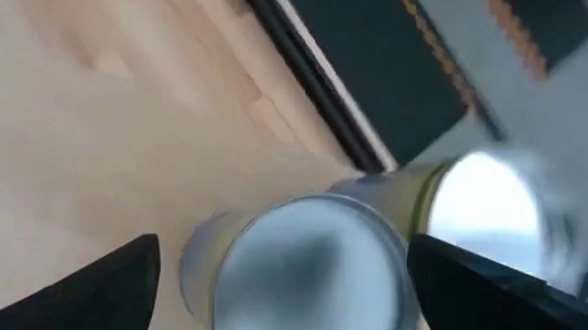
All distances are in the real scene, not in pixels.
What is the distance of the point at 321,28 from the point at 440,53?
1.528ft

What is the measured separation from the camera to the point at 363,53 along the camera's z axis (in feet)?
4.688

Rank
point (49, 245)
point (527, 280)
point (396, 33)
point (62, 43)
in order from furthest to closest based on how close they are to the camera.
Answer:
point (396, 33)
point (62, 43)
point (49, 245)
point (527, 280)

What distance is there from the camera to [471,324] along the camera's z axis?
85 mm

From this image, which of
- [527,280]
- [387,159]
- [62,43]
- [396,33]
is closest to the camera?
[527,280]

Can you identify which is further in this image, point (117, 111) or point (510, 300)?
point (117, 111)

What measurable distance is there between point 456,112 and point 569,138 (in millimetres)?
551

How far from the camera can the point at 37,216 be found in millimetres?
180

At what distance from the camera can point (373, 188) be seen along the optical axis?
0.181 metres

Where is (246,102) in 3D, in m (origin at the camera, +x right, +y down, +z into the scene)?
(-0.045, -0.059, 0.382)

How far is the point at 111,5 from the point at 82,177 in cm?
22.6

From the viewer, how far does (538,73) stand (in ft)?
5.630

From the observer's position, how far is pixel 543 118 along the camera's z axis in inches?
66.58

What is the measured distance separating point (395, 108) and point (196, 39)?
1149mm

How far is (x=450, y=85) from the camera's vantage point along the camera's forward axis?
1.534 meters

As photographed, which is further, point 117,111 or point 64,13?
point 64,13

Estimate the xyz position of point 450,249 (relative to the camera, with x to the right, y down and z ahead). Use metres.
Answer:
(0.036, 0.020, 0.098)

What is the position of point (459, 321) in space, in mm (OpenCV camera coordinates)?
(35, 33, 89)

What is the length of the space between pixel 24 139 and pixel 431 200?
182 millimetres

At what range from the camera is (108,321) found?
71mm

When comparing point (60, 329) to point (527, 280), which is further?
point (527, 280)

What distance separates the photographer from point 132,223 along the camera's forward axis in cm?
19.5

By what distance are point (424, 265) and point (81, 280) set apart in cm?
7.8
